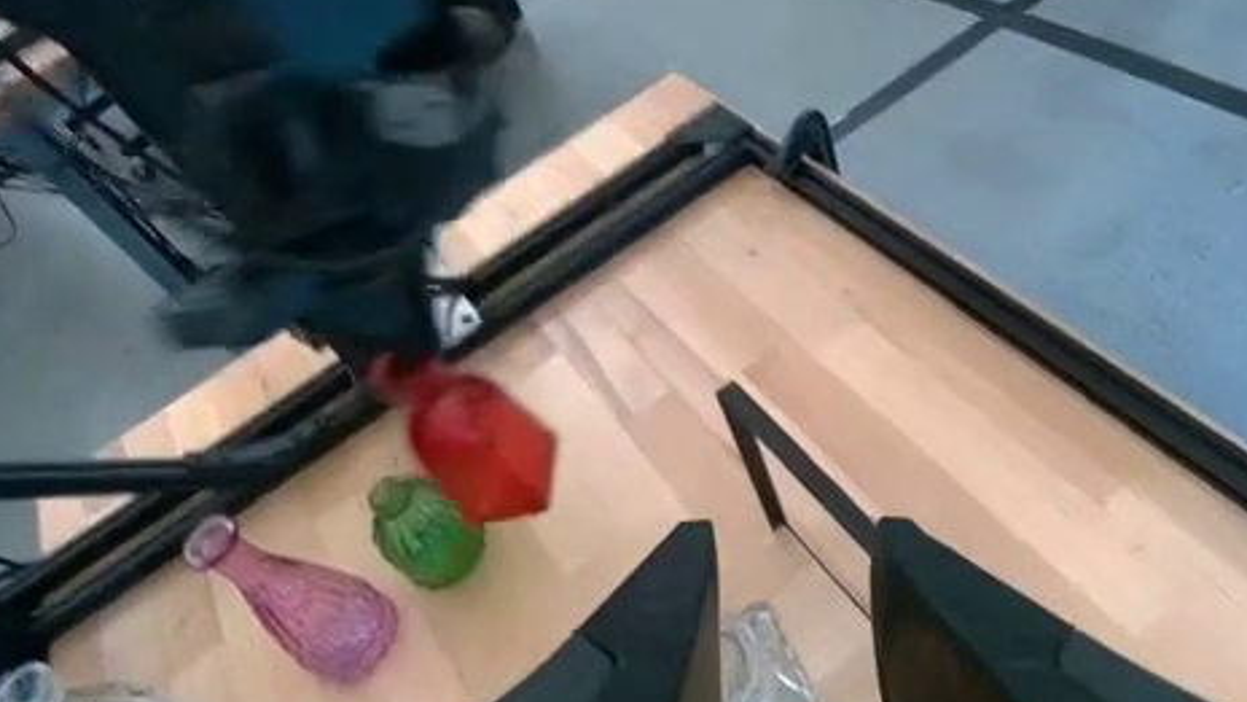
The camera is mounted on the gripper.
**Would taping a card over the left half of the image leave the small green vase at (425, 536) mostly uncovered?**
no

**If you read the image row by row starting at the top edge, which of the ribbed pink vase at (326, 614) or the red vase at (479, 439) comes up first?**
the red vase

